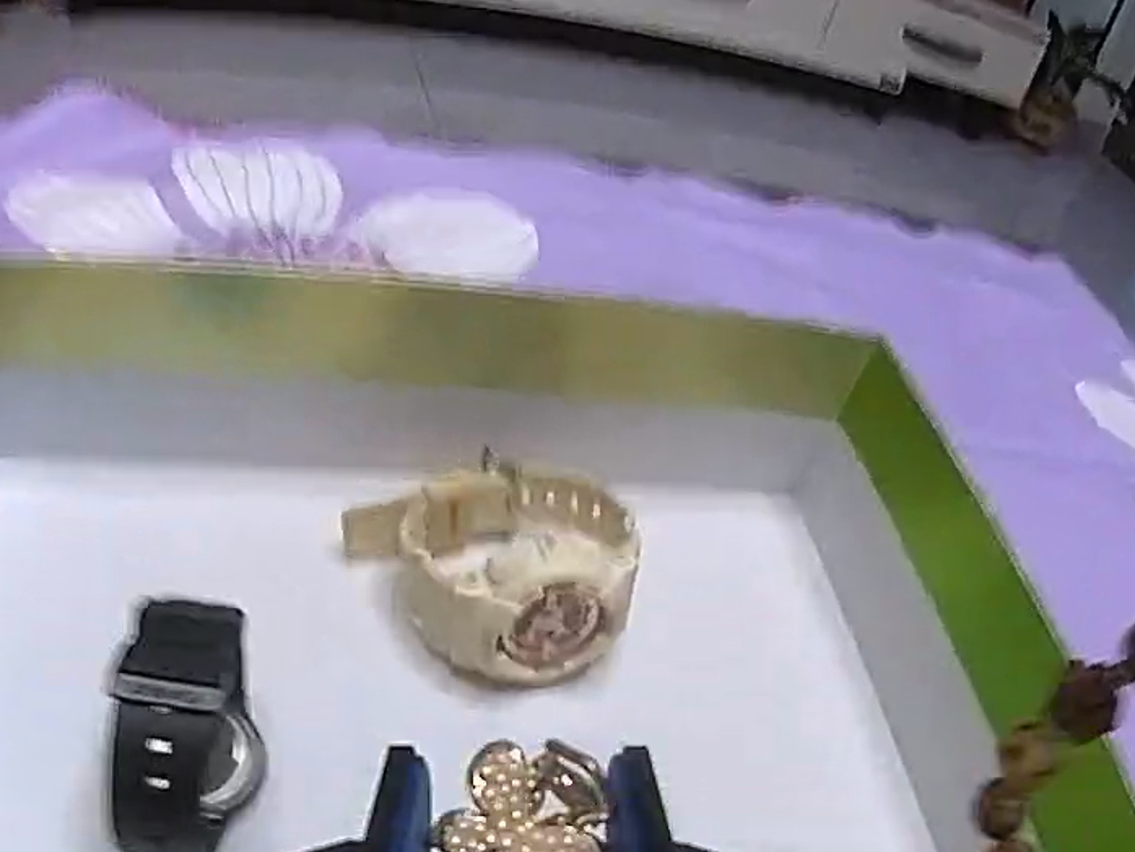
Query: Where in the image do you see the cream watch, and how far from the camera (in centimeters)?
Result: 521,574, 23.9 cm
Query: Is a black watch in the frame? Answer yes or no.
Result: Yes
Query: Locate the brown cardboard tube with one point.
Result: The camera can't see the brown cardboard tube from here.
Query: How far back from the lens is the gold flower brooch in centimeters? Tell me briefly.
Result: Along the camera's viewing axis, the gold flower brooch is 11.8 cm out.
